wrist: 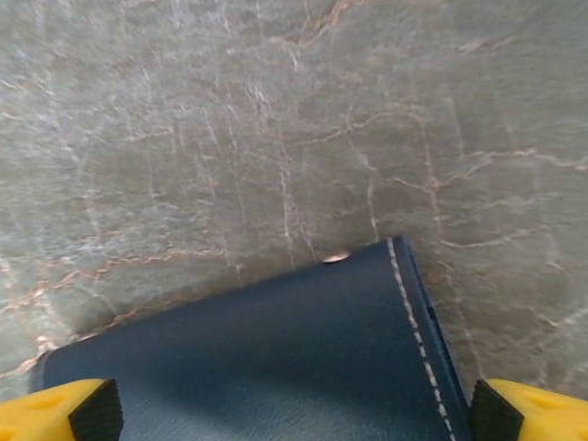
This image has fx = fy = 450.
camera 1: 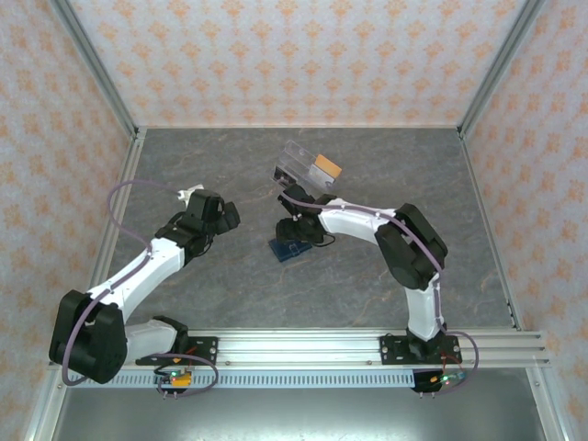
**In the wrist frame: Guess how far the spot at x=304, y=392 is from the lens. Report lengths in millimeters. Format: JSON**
{"result_mm": 100}

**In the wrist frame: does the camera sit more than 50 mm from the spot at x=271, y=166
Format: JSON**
{"result": true}

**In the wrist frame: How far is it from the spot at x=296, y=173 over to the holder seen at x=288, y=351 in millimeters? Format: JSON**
{"result_mm": 42}

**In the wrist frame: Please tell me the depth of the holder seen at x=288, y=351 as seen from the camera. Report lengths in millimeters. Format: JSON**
{"result_mm": 102}

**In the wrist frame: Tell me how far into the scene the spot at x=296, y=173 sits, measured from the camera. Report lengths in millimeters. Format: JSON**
{"result_mm": 111}

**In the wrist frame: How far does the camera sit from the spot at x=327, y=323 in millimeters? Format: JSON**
{"result_mm": 99}

